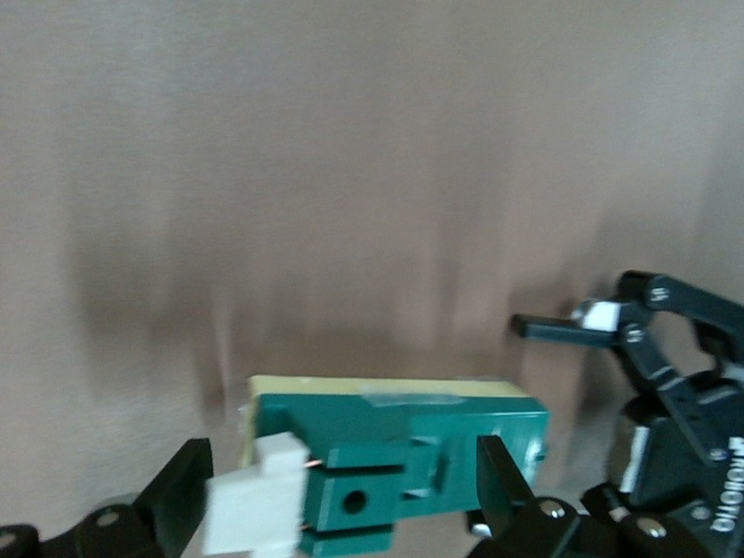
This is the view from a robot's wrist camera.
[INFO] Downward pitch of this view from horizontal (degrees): 67°
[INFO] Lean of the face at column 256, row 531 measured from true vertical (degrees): 88°
